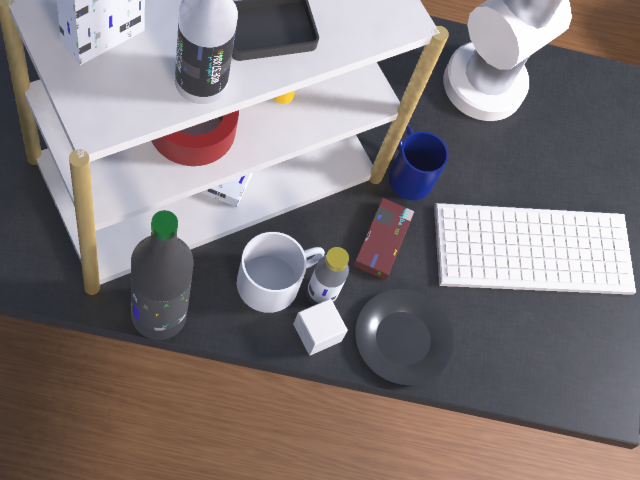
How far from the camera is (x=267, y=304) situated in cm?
144.1

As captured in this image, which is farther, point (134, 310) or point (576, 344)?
point (576, 344)

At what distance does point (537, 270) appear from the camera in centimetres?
155.1

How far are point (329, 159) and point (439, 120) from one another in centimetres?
20.3

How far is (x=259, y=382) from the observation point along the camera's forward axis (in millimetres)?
2357

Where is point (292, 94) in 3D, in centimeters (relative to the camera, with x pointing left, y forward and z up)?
(3.6, 137.0, 19.1)

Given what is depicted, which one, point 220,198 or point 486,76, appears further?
point 486,76

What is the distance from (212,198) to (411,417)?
1.052 metres

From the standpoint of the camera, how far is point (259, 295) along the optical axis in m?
1.419

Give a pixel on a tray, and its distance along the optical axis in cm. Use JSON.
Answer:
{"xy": [273, 29], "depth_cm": 120.8}

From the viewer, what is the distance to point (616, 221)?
160.4 cm

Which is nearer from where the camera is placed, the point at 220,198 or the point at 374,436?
the point at 220,198

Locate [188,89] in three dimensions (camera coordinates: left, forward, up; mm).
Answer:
(143, 1134, 164)

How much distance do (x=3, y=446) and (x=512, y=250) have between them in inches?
48.60

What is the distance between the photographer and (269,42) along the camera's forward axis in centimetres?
120.0

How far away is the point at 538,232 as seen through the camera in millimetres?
1574

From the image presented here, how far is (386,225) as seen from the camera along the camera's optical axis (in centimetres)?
153.2

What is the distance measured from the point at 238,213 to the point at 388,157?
231 mm
